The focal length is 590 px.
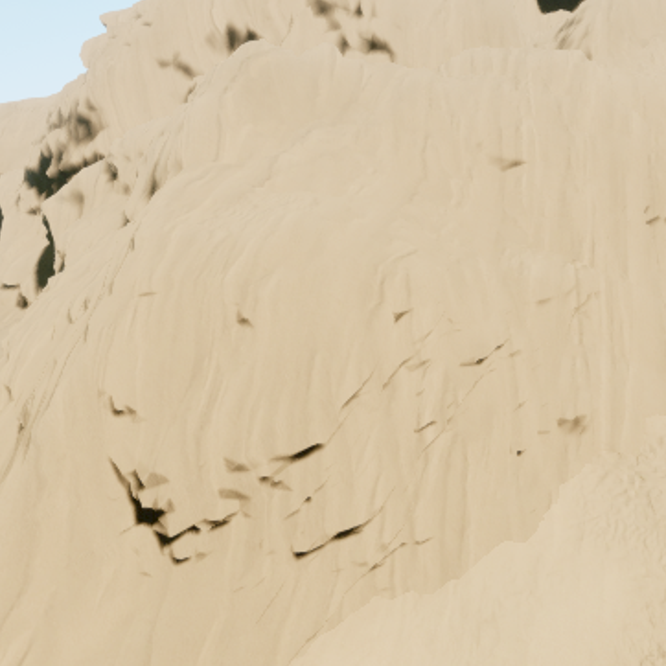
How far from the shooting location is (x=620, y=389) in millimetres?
22005

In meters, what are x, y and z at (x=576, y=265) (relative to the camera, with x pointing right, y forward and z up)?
(9.58, 22.85, 2.71)

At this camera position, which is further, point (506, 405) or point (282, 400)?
point (506, 405)

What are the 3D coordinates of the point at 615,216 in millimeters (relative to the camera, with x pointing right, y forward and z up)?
(11986, 24504, 5028)

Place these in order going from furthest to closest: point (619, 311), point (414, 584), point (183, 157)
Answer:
point (619, 311), point (183, 157), point (414, 584)

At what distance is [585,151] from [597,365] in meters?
9.50

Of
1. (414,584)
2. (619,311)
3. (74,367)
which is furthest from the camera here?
(619,311)

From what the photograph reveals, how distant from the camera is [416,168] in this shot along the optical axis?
24286 millimetres

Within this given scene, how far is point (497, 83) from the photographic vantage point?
2742cm

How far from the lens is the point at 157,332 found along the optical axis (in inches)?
625

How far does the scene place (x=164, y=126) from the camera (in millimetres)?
27148

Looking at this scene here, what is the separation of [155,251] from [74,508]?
7191mm

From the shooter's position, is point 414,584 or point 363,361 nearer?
point 363,361

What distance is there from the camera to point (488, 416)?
19545 mm

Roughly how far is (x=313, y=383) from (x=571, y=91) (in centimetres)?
2179

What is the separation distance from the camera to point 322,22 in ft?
127

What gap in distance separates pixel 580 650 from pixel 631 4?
129 ft

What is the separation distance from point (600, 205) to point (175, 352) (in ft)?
61.3

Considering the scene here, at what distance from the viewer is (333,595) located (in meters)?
15.9

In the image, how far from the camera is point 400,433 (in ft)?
55.8

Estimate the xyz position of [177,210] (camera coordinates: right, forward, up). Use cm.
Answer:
(-486, 1826, 390)

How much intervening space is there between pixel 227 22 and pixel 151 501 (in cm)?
3354

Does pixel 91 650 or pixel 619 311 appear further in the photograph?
pixel 619 311
